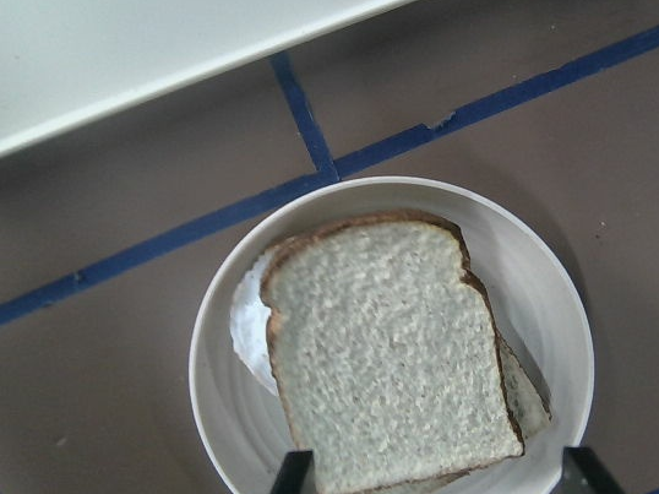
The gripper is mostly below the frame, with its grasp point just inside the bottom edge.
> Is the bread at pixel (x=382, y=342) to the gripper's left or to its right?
Going by the photo, left.
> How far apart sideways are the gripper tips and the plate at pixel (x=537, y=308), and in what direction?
My estimate is 5.9 cm to the right.
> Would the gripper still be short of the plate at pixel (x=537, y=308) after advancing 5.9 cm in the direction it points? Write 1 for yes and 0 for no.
1
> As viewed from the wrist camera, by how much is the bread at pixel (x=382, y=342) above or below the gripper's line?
1.4 cm up relative to the gripper axis.
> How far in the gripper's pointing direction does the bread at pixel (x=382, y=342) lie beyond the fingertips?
9.5 cm forward.
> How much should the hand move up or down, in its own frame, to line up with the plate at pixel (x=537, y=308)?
You need 2.3 cm up.
